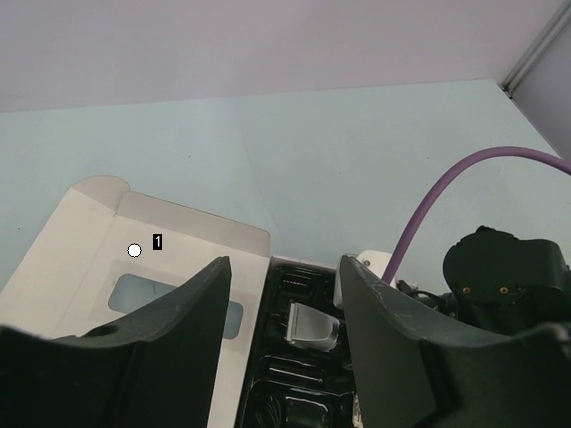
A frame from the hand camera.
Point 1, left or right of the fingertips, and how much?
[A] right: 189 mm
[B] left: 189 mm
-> [B] left: 189 mm
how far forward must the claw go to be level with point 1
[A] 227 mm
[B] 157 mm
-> [B] 157 mm
